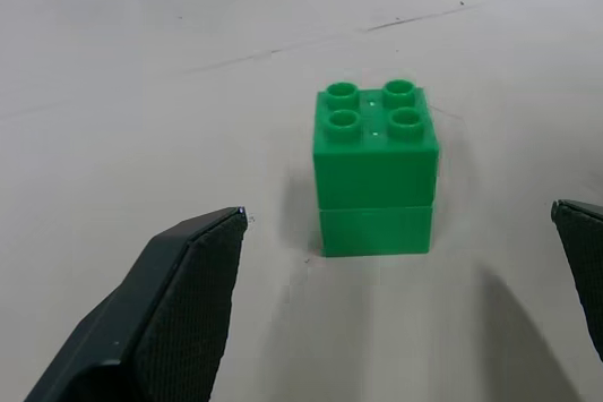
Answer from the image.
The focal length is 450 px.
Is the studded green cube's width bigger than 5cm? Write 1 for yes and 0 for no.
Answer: 0
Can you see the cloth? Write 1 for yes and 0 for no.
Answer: 0
